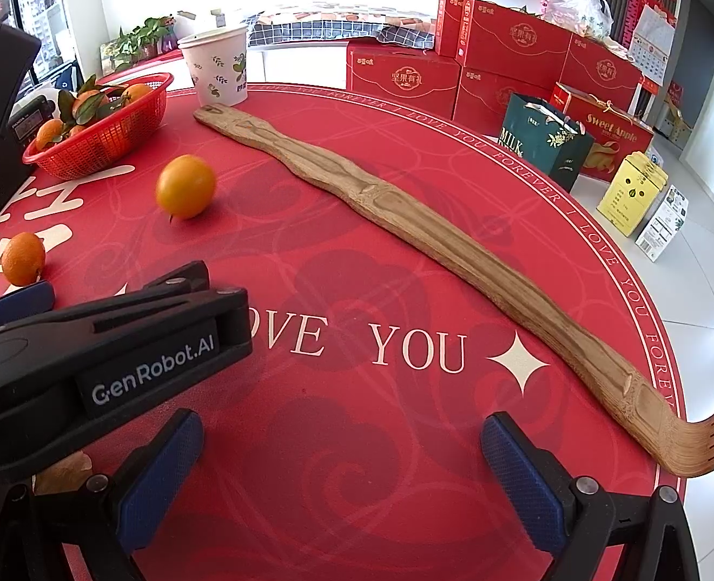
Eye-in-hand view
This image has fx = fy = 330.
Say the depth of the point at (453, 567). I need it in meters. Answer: The point at (453, 567) sits about 0.079 meters away.
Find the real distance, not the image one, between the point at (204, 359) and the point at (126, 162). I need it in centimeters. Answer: It comes to 25.6 centimeters.
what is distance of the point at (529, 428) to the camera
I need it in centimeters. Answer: About 11.1 centimeters.
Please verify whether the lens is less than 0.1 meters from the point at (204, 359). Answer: yes
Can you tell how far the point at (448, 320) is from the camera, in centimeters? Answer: That's 14.0 centimeters.
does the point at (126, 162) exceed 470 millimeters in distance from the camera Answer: no
